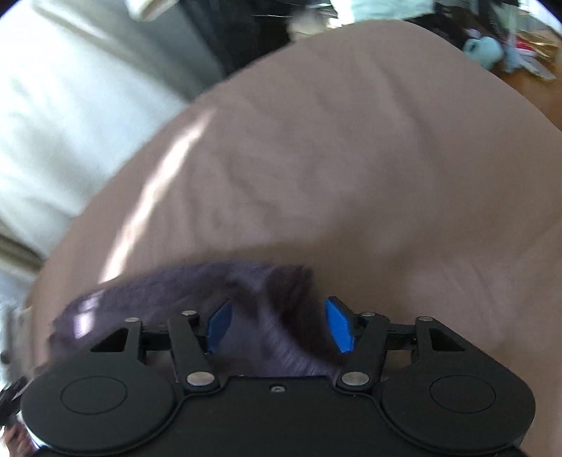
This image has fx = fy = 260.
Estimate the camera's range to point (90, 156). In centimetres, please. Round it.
54 cm
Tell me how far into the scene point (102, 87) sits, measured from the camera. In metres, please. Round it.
0.43 m
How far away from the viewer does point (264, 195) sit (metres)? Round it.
0.23 m
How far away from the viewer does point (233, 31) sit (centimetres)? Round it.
46 cm
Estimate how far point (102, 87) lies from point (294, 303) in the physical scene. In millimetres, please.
649 mm
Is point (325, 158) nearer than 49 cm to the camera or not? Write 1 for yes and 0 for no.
1
